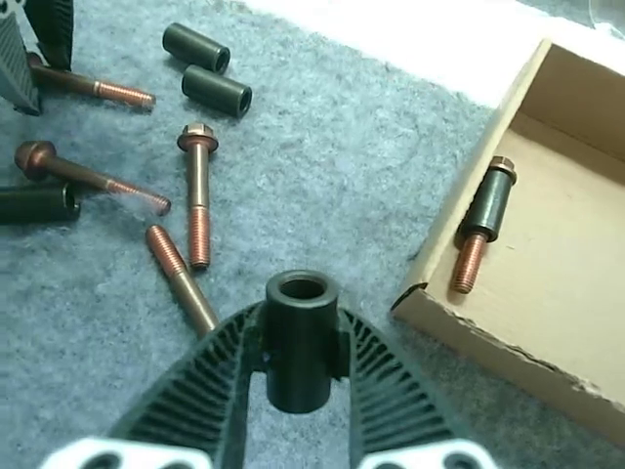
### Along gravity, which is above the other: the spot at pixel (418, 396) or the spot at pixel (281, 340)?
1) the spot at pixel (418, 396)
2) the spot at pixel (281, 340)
1

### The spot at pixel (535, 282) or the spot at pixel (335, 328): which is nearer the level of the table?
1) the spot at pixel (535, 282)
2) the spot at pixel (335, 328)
1

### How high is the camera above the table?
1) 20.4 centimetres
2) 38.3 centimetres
1

